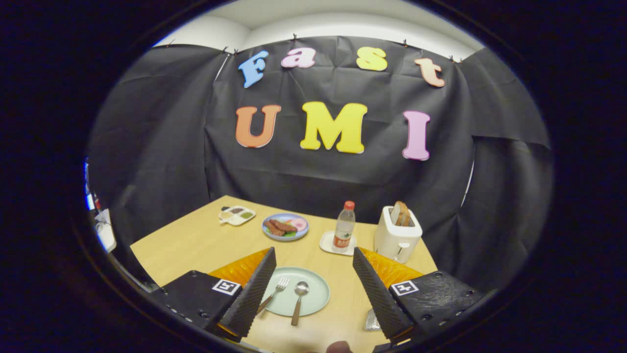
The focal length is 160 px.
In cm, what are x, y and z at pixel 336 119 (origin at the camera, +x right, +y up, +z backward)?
(10.0, 37.2, -79.1)

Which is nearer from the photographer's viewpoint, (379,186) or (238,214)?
(238,214)

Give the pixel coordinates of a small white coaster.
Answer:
[327, 243]

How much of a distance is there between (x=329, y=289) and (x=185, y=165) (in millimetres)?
1147

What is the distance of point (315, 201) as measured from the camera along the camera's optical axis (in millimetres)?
890

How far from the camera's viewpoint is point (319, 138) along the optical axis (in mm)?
828

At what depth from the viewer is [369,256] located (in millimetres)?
121

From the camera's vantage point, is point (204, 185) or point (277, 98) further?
point (204, 185)

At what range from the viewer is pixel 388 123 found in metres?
0.736

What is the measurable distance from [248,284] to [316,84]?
99.4cm

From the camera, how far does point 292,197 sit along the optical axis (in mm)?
911

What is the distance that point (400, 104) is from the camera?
69.5cm

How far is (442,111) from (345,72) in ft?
2.075

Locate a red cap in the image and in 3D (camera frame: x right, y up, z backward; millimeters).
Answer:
(349,206), at (96, -92, -467)

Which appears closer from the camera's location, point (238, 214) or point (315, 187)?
point (238, 214)

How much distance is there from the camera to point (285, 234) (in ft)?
1.949

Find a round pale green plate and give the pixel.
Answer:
[316, 299]

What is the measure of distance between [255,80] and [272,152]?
0.613 m

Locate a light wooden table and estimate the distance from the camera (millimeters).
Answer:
(196, 240), 455 millimeters

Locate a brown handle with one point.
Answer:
(275, 293)

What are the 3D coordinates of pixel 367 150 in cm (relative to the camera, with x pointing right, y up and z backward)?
(25.6, 17.3, -78.8)

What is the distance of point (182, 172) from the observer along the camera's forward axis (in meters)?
0.783
